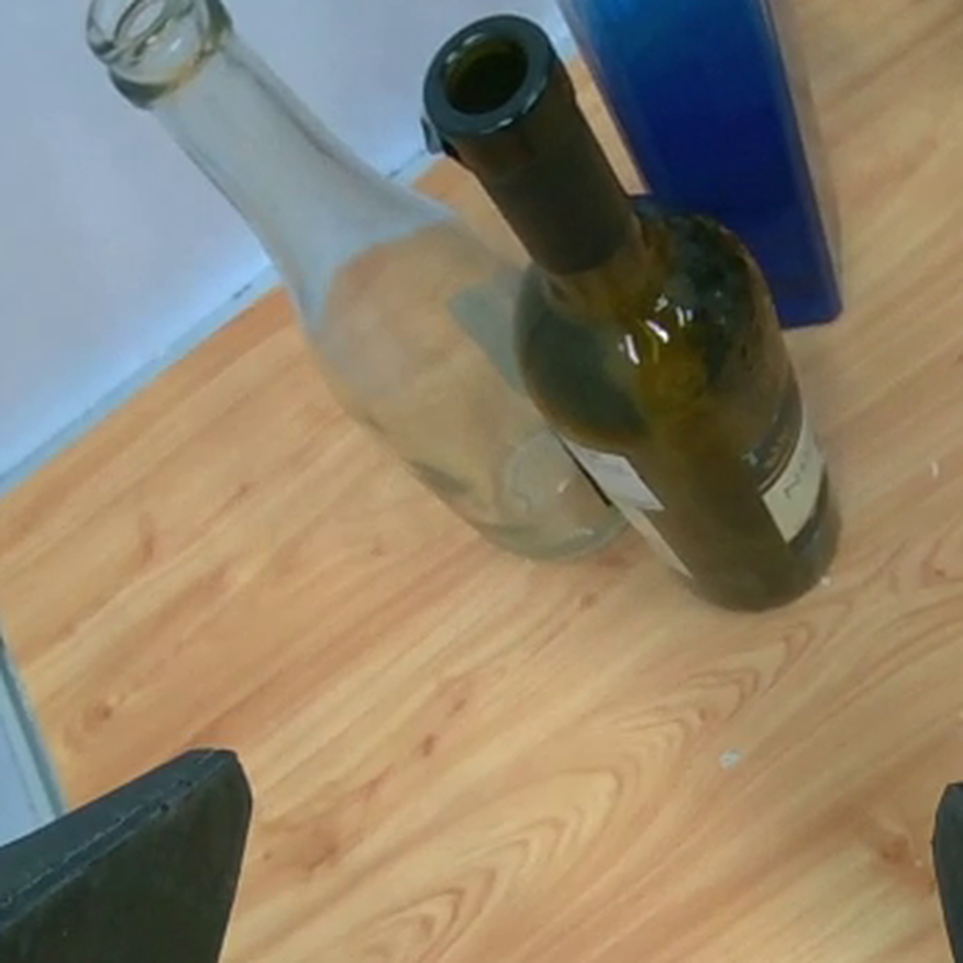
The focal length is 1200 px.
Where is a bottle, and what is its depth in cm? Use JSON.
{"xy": [646, 336], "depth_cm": 31.6}
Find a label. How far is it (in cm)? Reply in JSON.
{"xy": [792, 493], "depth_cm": 40.6}
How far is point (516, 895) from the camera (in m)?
0.504
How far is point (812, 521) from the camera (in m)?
0.444
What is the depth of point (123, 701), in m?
0.593
